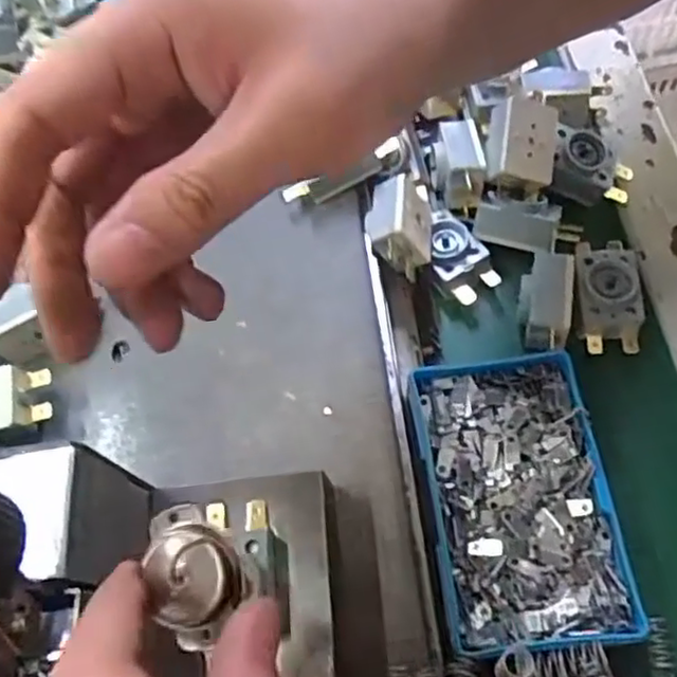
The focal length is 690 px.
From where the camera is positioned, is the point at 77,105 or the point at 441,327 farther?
the point at 441,327

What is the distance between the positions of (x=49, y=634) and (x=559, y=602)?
17.9 cm

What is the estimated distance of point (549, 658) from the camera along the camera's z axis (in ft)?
0.79

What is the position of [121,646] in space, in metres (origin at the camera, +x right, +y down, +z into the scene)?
(-0.047, 0.067, 0.149)

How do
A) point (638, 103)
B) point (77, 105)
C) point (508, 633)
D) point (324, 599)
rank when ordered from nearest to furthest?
point (77, 105)
point (324, 599)
point (508, 633)
point (638, 103)

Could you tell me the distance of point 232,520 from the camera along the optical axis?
249 mm

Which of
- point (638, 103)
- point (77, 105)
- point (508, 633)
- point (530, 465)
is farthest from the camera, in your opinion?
point (638, 103)

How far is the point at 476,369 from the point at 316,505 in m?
0.10

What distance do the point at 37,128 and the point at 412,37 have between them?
0.09 meters

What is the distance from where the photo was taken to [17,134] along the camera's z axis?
0.491 feet

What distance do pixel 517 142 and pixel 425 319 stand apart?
0.10 meters

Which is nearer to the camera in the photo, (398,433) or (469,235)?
(398,433)

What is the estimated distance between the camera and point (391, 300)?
33.9cm

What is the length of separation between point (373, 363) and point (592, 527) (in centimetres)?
11.0

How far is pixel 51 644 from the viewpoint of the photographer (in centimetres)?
19.3

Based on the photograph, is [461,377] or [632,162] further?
[632,162]

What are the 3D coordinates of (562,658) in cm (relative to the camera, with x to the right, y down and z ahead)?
(7.9, 11.3, 24.2)

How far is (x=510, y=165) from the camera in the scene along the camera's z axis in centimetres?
31.8

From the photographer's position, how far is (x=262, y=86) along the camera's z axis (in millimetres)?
157

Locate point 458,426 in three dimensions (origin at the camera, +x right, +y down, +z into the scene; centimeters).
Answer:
(5.1, 3.8, 29.2)

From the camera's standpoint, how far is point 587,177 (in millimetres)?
339

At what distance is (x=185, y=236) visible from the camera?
0.523 ft

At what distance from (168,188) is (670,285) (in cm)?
25.9
